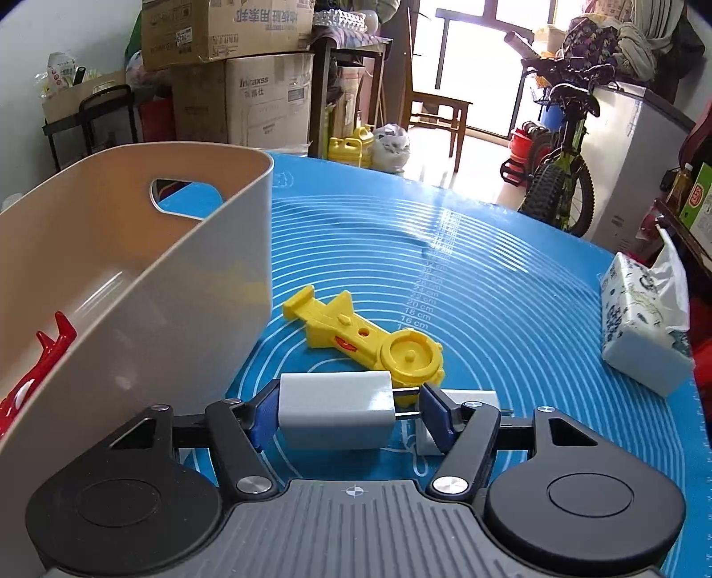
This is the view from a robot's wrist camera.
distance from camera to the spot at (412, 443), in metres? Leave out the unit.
0.176
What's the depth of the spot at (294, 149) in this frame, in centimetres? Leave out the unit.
100.8
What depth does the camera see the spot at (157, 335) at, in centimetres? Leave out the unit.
10.2
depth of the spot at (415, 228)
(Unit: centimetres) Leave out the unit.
33.7
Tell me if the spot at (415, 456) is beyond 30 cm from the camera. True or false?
False
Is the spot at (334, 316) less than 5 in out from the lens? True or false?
False
